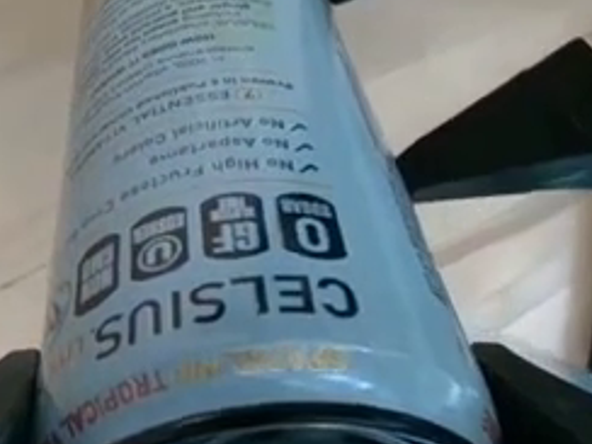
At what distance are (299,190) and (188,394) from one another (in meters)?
0.03

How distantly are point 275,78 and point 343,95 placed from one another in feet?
0.04

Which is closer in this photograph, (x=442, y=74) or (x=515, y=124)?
(x=515, y=124)

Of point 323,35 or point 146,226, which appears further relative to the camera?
point 323,35

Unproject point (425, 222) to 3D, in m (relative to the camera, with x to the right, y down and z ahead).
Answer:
(0.058, 0.000, 0.378)

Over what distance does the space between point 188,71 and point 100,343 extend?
0.05 metres

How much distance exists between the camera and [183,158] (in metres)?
0.10

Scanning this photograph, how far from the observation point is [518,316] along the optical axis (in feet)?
1.55

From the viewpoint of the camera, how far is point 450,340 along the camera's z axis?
0.312ft

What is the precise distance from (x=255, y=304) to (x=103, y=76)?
0.196 ft

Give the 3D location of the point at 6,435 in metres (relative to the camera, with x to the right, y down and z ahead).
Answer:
(-0.029, 0.022, 0.076)

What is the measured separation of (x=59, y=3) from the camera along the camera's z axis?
0.22 meters

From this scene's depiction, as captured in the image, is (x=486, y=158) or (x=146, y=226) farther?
(x=486, y=158)

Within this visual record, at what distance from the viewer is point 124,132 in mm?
112

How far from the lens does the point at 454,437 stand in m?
0.09

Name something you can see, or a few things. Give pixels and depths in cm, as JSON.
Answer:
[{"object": "slim silver-and-yellow soda can", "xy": [219, 238], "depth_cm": 9.3}]

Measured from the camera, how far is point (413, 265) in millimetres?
102

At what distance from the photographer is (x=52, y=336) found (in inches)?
3.74
